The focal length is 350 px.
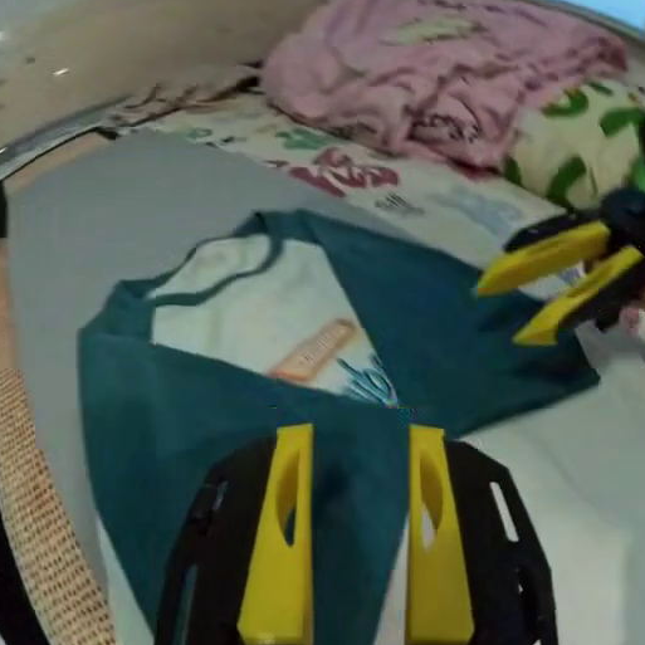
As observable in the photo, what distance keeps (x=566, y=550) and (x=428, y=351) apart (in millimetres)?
190

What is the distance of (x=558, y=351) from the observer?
29.3 centimetres

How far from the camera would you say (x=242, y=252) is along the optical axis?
38.5cm

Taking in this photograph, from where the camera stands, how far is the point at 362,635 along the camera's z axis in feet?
0.460

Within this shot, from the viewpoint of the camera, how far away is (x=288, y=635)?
0.048 m

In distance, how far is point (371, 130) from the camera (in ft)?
2.249

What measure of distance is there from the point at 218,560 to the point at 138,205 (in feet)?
1.892

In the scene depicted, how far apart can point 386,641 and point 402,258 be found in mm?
350

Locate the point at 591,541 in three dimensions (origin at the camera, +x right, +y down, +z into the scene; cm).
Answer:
(19.1, 14.2, 16.8)

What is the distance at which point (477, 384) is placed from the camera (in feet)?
0.871

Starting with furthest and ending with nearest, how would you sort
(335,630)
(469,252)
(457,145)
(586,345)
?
(457,145) → (469,252) → (586,345) → (335,630)

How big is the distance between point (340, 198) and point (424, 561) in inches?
19.93

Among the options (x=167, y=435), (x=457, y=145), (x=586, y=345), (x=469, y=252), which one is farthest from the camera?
(x=457, y=145)

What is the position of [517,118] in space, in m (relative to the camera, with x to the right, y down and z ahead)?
(0.374, -0.446, 0.617)

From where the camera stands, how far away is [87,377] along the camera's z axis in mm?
269

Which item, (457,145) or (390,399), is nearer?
(390,399)

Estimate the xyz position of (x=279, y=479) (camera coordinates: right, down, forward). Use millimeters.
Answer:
(-12, 41, 88)

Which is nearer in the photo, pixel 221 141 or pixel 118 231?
pixel 118 231

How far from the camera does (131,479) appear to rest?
0.678 ft

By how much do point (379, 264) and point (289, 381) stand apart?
0.173 m

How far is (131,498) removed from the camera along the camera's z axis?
0.198 metres

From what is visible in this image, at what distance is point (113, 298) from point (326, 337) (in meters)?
0.221

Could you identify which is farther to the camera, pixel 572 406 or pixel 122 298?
pixel 122 298
